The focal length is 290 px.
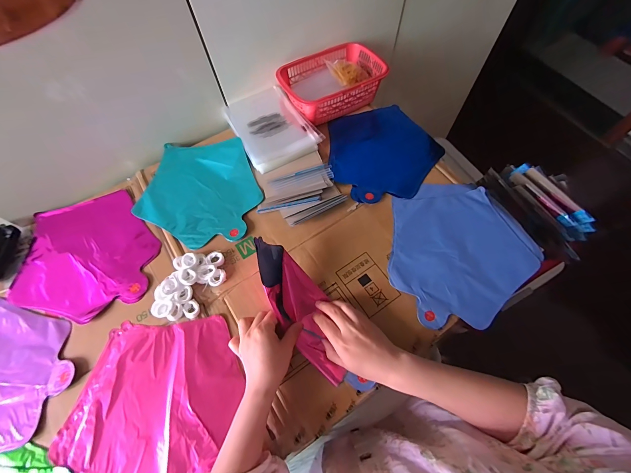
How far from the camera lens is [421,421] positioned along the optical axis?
439mm

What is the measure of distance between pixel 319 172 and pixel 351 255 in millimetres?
177

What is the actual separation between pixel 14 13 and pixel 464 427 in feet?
2.56

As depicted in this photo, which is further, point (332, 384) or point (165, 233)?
point (165, 233)

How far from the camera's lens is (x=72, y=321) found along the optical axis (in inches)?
17.87

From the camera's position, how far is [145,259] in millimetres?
500

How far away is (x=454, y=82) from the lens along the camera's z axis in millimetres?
1230

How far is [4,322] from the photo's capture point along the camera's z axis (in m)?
0.47

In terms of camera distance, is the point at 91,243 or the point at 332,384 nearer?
the point at 332,384

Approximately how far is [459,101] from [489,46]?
240mm

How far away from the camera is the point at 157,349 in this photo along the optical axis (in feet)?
1.40

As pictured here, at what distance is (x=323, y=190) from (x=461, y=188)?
26.3 cm

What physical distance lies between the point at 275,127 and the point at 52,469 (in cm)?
62.7

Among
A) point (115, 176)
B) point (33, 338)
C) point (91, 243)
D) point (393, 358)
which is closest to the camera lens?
point (393, 358)

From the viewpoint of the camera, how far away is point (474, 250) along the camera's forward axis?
0.49 m

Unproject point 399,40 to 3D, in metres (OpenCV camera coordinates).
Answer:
(0.373, -0.871, 1.273)

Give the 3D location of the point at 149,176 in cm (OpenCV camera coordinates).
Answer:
(-34.1, -12.3, 58.7)

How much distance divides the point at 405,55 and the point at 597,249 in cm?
139.1

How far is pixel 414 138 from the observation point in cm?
61.1

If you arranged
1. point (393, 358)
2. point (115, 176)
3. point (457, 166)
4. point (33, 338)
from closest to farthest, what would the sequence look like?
point (393, 358)
point (33, 338)
point (115, 176)
point (457, 166)

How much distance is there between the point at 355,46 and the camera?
0.64 meters

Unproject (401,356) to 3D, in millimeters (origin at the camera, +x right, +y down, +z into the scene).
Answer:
(115, 160, 383)

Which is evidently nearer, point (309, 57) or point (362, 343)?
point (362, 343)
